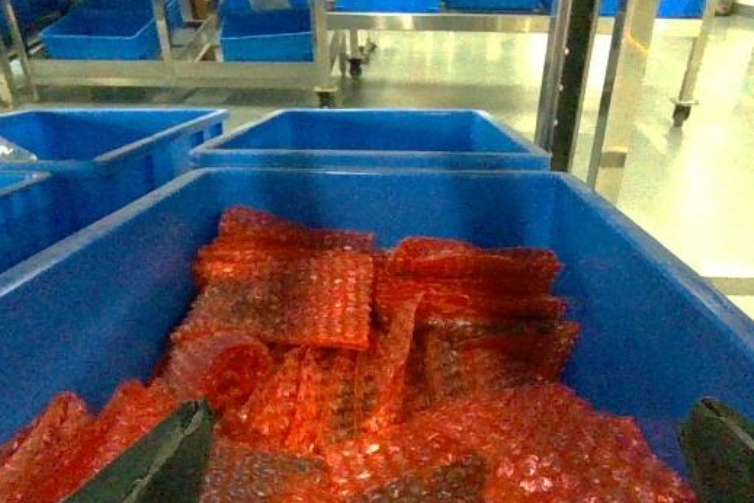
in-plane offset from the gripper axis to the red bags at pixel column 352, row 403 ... 3.2 cm left and 15.9 cm down
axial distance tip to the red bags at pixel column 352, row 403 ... 18.2 cm
